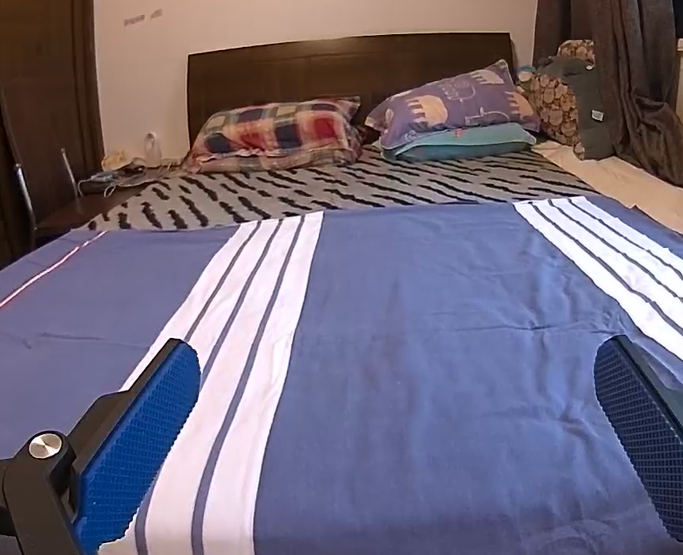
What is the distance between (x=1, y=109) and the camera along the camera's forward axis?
1461 mm

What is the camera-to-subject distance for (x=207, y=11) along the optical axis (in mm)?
1976

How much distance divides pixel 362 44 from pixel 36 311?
172.8 centimetres

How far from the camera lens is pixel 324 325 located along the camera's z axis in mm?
650

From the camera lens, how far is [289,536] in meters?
0.345

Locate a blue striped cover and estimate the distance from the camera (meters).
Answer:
(434, 362), 0.536 meters

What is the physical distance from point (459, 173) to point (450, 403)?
1.163m

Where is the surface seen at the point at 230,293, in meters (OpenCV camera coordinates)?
(-0.180, 0.029, 0.780)

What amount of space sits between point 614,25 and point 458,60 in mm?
775

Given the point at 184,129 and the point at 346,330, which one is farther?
the point at 184,129

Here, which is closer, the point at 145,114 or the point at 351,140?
the point at 351,140

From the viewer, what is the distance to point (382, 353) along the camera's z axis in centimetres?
56.8

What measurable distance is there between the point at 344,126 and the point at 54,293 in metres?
1.218

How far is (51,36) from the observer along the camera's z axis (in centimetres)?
175.2

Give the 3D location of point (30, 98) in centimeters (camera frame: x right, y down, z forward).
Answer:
(-132.7, -68.4, 165.3)

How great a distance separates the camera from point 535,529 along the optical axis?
1.071 ft

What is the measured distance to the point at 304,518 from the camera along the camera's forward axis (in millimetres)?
356

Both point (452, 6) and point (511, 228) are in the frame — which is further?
point (452, 6)
